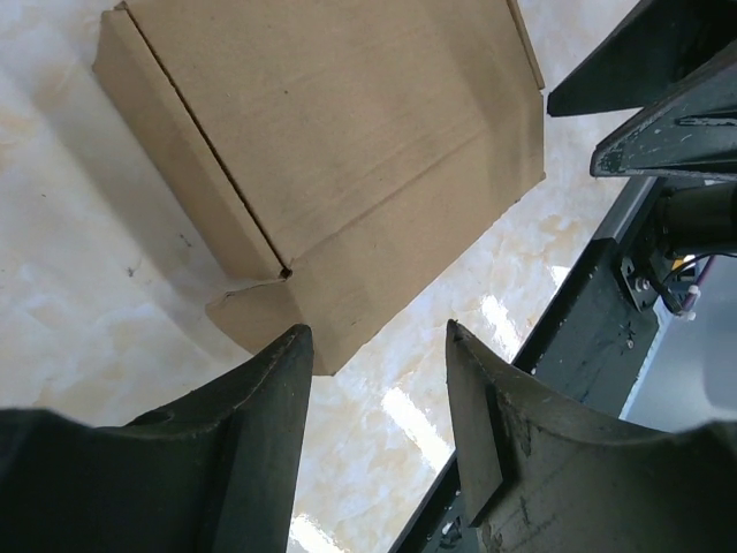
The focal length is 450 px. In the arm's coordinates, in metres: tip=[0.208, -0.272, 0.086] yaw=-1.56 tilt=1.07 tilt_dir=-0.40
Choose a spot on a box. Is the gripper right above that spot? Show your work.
Box: pixel (339, 143)
Going straight down, the gripper lands at: (340, 331)
Offset right in the picture ≈ -0.005 m
Offset up in the picture ≈ 0.069 m
Picture right, in the arm's axes = (cos(yaw), sin(yaw)) = (cos(-1.56), sin(-1.56)) = (0.011, -1.000)
Picture up, in the arm's axes = (-sin(yaw), cos(yaw)) = (1.000, 0.011)
Move = offset right · picture right + offset up · picture up = -0.005 · (0.011, -1.000) + 0.069 · (1.000, 0.011) = (0.069, 0.006) m
Goal = tip + move = (0.208, -0.272) + (0.069, 0.006) = (0.277, -0.266) m
Distance to move = √(0.069² + 0.006²) = 0.069 m
Lined up (within 0.02 m)? 0.069 ≥ 0.02, so no
